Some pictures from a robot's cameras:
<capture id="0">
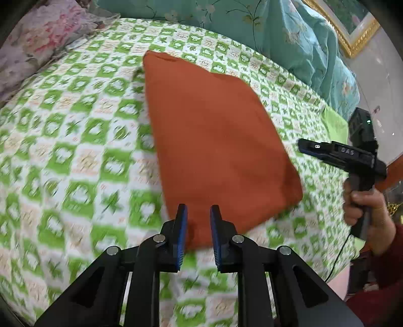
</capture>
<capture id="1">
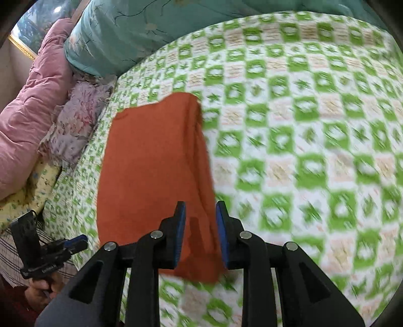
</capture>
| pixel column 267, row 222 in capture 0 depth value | 23.2 centimetres. |
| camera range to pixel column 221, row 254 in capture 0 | 7.2 centimetres. |
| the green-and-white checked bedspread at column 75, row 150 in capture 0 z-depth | 15.5 centimetres. |
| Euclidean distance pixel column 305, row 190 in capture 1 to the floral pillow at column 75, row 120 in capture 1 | 70.9 centimetres. |
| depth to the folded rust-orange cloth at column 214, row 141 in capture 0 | 20.2 centimetres. |
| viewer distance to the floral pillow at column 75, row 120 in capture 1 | 44.7 centimetres. |
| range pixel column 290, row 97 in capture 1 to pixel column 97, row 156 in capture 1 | 51.3 centimetres. |
